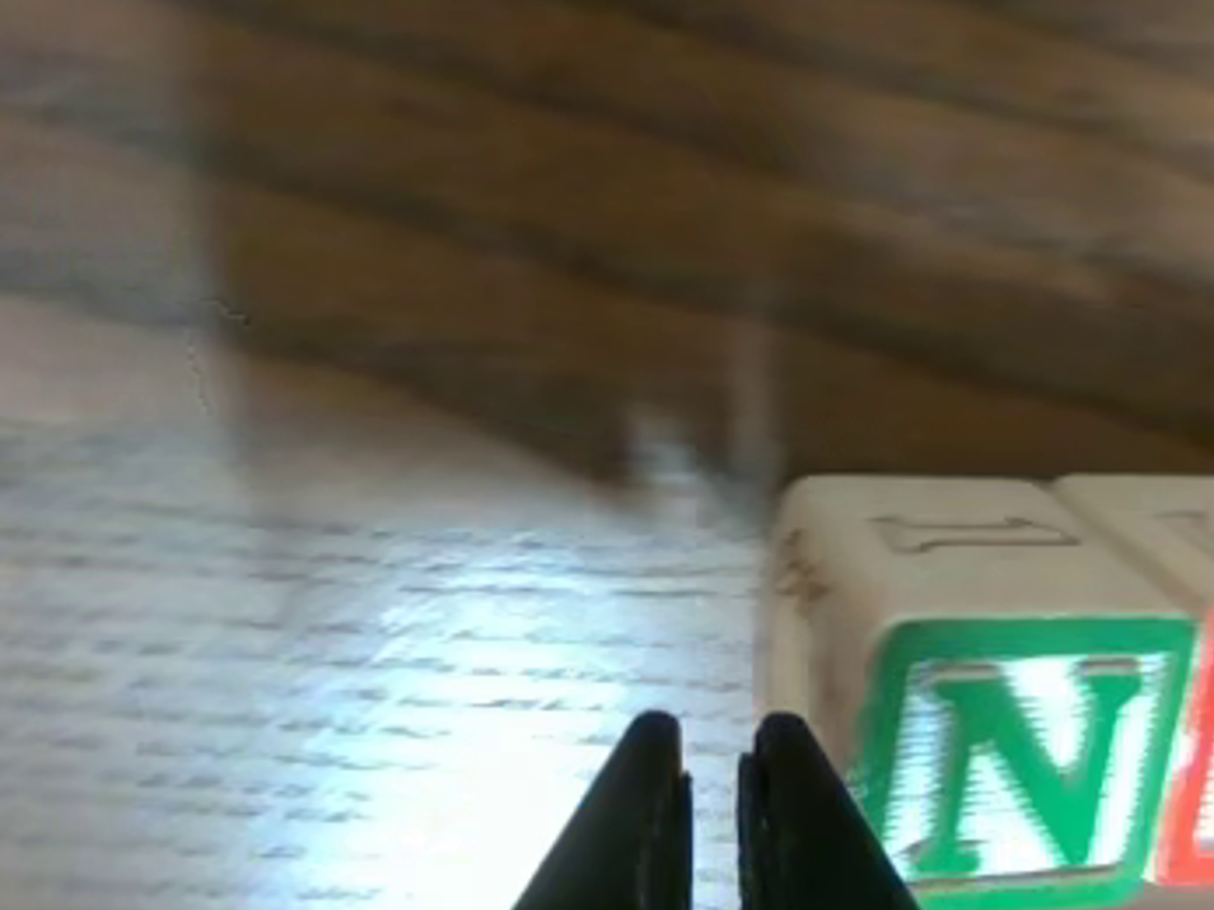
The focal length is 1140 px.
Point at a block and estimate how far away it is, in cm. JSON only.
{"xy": [981, 652], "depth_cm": 9.1}
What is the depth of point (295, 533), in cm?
11.0
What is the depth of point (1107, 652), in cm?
9.3
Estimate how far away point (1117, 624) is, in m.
0.093
